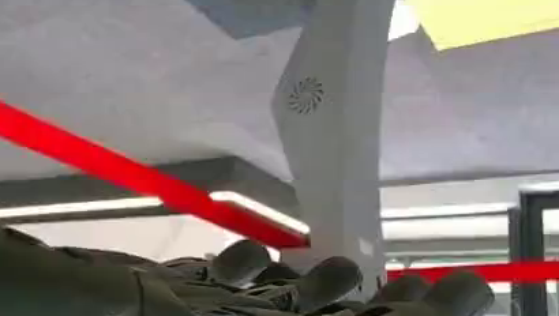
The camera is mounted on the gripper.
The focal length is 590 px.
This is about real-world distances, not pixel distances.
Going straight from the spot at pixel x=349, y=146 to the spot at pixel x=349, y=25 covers one foot.
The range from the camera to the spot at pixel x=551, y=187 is eleven feet.
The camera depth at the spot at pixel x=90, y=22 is seven feet.
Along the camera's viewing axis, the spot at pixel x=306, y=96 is five feet out.
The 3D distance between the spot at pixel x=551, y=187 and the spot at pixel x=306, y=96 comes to eight feet.
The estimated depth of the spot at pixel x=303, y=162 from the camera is four feet.
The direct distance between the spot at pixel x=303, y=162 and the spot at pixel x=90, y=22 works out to four feet.
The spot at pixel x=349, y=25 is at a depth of five feet.
